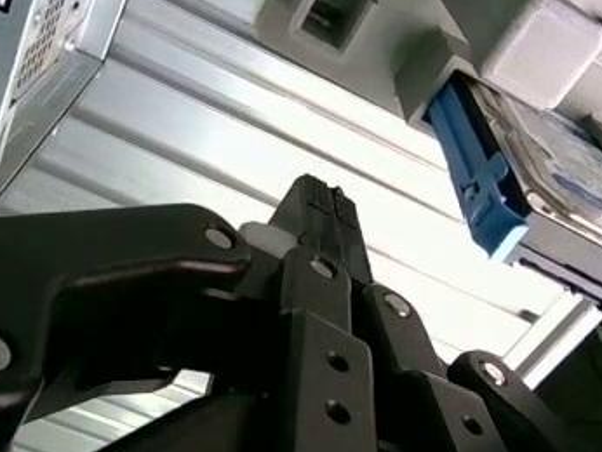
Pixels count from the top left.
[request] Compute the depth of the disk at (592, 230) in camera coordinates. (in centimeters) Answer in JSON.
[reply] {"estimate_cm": 22.9}
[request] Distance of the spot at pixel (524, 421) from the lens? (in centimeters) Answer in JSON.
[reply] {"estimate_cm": 11.0}
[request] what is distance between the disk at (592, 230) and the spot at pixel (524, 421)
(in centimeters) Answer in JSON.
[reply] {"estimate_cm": 13.7}
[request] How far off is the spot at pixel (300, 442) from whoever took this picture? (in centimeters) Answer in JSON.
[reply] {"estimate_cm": 7.5}
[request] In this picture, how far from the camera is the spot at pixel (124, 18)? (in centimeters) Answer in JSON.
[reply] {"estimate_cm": 34.4}
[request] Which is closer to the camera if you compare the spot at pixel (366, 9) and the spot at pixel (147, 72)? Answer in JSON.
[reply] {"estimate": "spot at pixel (366, 9)"}
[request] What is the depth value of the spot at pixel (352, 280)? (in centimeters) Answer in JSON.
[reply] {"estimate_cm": 13.4}
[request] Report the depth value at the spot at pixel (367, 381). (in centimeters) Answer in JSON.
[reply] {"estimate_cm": 9.4}
